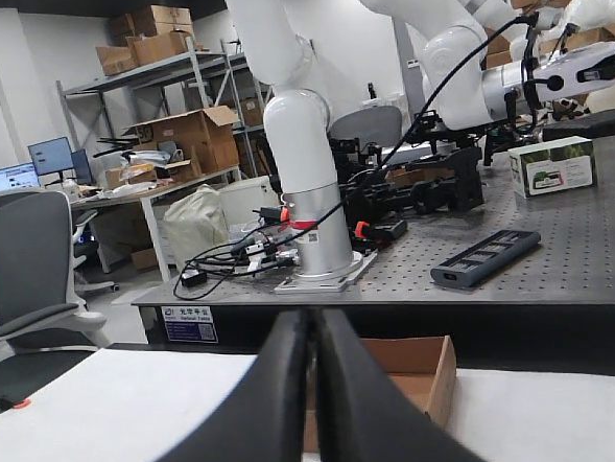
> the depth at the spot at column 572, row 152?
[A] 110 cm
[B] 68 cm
A
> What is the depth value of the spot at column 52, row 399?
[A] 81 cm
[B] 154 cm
A
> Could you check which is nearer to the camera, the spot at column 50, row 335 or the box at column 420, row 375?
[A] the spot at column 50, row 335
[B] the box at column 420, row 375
B
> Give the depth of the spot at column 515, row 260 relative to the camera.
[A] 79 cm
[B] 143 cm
A
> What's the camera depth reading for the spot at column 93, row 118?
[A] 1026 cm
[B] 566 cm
B
